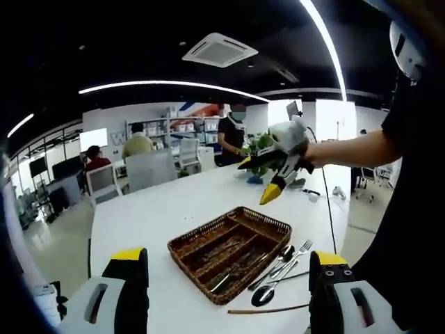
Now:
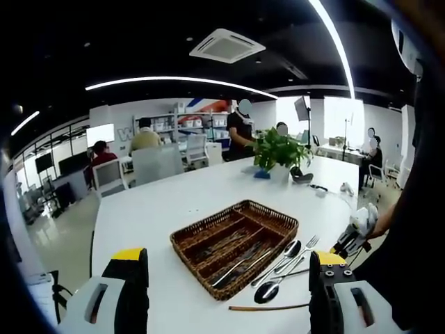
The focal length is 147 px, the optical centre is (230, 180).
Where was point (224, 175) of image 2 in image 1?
[217, 181]
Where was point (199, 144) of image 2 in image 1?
[191, 148]
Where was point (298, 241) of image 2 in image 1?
[292, 246]
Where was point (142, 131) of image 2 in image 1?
[134, 136]
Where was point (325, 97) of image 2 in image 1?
[317, 100]
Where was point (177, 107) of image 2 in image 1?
[169, 111]
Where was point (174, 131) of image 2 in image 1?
[167, 136]
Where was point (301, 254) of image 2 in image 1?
[295, 258]
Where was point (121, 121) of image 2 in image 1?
[114, 125]
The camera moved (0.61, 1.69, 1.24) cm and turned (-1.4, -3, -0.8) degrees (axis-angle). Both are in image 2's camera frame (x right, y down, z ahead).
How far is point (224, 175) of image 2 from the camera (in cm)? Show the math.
Same point in image 1: (217, 181)
Lens distortion: small
With the camera's turn undone = (217, 181) rotated by (1.4, 3, 0.8) degrees = (225, 177)
Shift in y = 177 − 175 = 2 px, too small to triangulate
Estimated depth ≈ 106.7 cm
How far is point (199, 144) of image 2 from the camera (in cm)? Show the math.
Same point in image 1: (191, 148)
Lens distortion: small
With the camera's turn undone = (191, 148) rotated by (1.4, 3, 0.8) degrees = (199, 144)
Shift in x = 199 − 199 = 0 px, too small to triangulate
Estimated depth ≈ 296.2 cm
